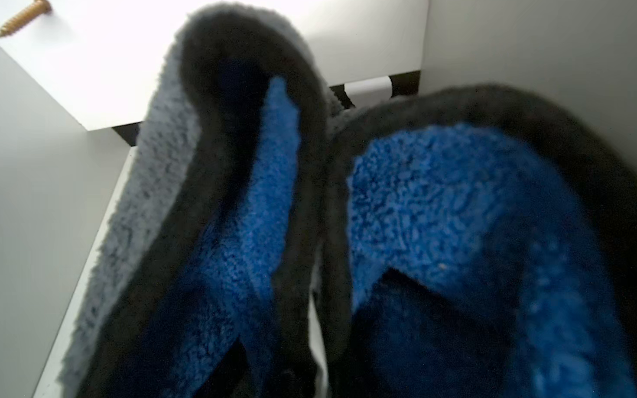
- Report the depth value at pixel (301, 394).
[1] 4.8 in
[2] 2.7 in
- 2
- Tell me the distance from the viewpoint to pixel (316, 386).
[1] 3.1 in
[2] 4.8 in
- 1
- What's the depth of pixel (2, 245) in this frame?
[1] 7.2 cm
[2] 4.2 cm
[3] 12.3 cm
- 3
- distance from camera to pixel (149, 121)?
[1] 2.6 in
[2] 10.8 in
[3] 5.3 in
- 1
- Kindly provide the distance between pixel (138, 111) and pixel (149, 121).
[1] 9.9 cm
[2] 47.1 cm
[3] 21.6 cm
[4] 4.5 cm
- 1
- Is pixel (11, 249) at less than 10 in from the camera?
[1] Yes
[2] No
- 1
